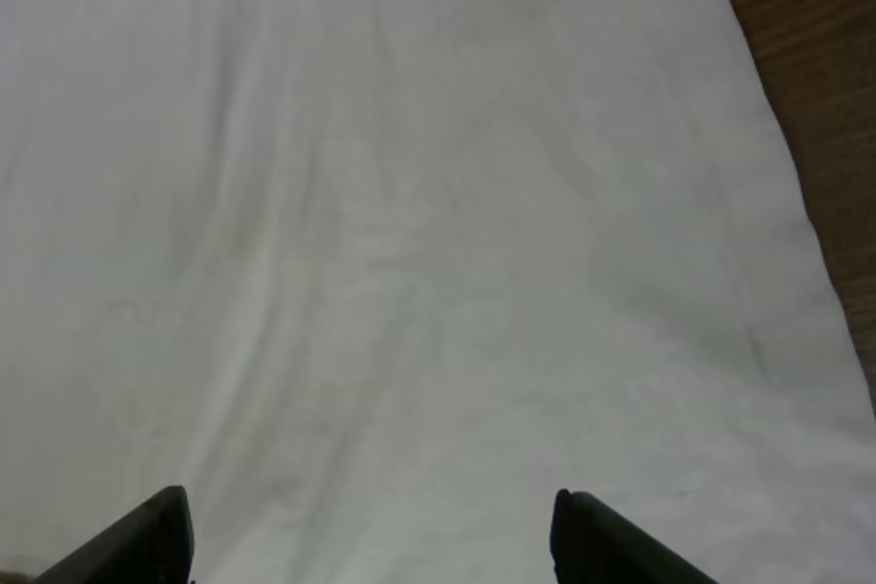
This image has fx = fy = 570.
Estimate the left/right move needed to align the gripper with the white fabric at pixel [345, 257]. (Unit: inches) It's 0.6 inches to the left.
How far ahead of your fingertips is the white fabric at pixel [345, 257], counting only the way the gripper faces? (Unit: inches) 4.9 inches forward.
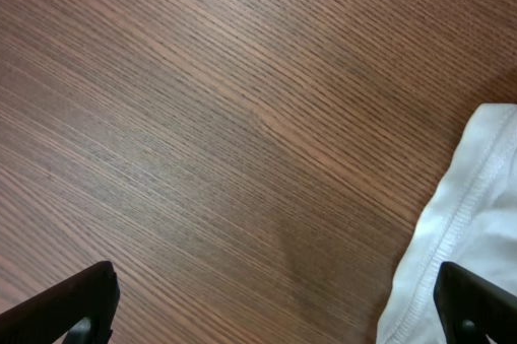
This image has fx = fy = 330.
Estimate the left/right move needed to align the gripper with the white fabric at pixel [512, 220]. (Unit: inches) It's 4.5 inches to the right.
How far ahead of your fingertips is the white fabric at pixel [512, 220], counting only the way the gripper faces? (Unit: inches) 2.3 inches forward.
